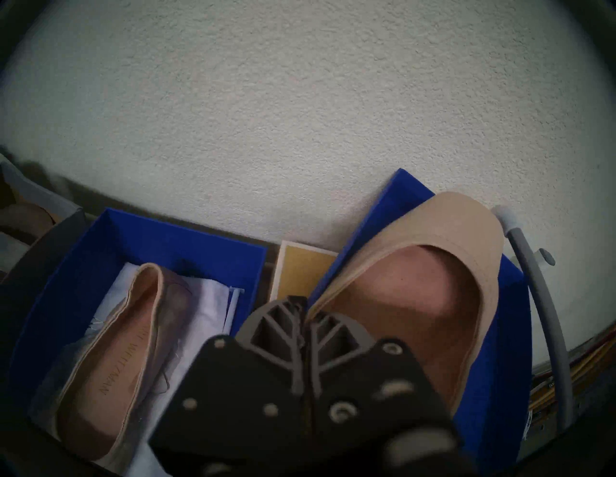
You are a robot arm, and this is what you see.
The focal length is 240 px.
Work out how far the blue box lid seen at x=493, y=366 is from the surface at x=206, y=404.
[A] 34.2 cm
[B] 23.9 cm
-> [B]
How far away does the blue box lid seen at x=493, y=366 sit from the point where this was shot?
[A] 117.9 cm
[B] 32.7 cm
[C] 62.1 cm
[D] 17.3 cm
-> [D]
Tell me how far into the scene the surface at x=217, y=79 sits, measured from the camera.
[A] 17.3 cm
[B] 138.5 cm
[C] 34.6 cm
[D] 69.2 cm
-> [A]
Please determine how far apart the surface at x=337, y=221 and the surface at x=188, y=176 are.
[A] 28.7 cm
[B] 17.7 cm
-> [B]
How far back from the lens is the surface at x=128, y=242?
[A] 37.2 cm
[B] 23.7 cm
[C] 58.5 cm
-> [B]
Q: distance between the surface at x=171, y=56 and the surface at x=128, y=242?
[A] 8.2 cm
[B] 12.5 cm
[C] 19.1 cm
[D] 29.1 cm
-> [C]
Need to know the nearer one: the surface at x=249, y=249 or the surface at x=337, y=221.
[A] the surface at x=337, y=221
[B] the surface at x=249, y=249
-> [B]
What's the camera depth reading for the surface at x=206, y=404?
[A] 5.2 cm
[B] 7.6 cm
-> [A]
